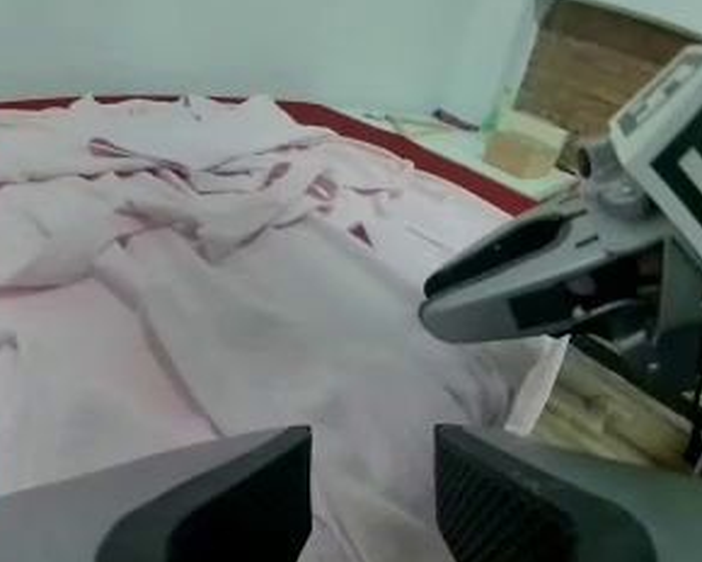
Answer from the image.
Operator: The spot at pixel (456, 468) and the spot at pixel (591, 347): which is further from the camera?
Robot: the spot at pixel (591, 347)
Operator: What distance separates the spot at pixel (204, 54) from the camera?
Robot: 66.2 centimetres
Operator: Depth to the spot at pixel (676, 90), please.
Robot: 9.7 centimetres
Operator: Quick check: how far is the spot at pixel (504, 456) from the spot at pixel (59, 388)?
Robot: 16.4 centimetres
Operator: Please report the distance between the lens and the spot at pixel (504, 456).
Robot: 7.7 centimetres
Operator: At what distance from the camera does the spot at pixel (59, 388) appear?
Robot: 12.9 centimetres
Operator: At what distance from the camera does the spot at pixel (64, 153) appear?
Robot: 30.5 centimetres
